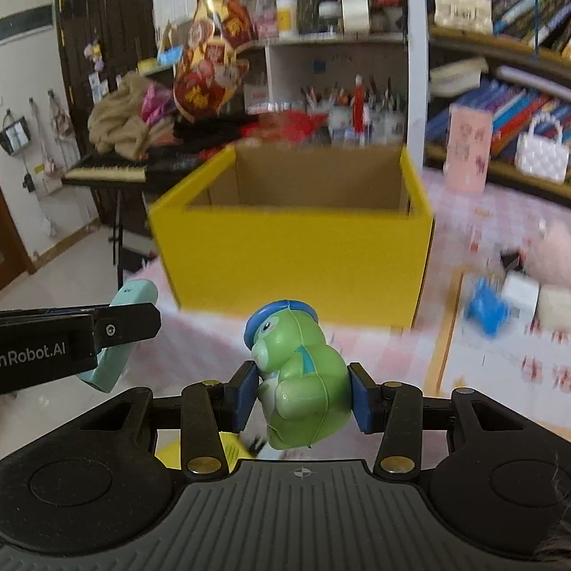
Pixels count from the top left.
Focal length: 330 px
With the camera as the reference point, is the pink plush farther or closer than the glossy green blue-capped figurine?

farther

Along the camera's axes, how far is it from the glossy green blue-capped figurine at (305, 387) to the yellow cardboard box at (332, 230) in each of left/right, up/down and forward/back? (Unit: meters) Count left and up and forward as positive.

-0.022, 0.081, 0.128

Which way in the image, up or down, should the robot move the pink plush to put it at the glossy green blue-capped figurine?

down

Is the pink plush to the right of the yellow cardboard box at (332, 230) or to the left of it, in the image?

right

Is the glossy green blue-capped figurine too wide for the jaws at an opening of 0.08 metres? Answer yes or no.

no

